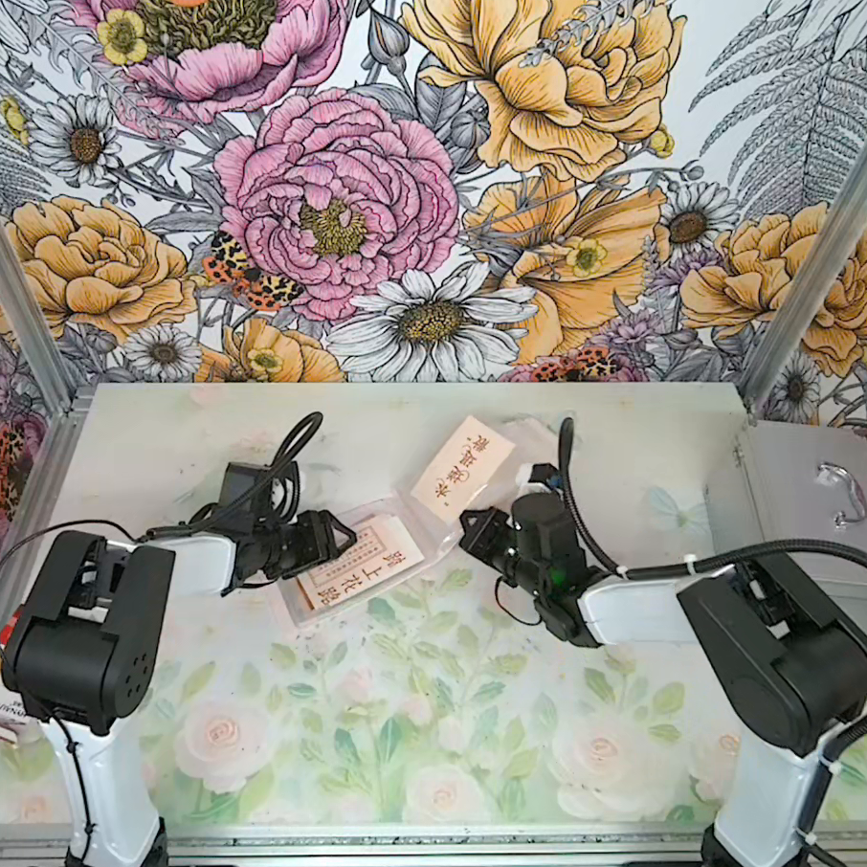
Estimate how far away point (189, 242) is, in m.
1.06
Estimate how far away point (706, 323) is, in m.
1.19
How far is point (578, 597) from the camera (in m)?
0.73
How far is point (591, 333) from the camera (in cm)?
119.6
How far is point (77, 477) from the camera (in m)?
1.14
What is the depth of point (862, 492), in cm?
89.9
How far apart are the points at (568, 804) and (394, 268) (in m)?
0.75
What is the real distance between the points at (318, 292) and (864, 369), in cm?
78.8
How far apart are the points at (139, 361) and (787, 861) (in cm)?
110.5
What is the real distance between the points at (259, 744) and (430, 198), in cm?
74.5
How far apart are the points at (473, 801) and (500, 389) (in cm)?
70.4
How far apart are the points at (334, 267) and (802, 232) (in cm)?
68.3
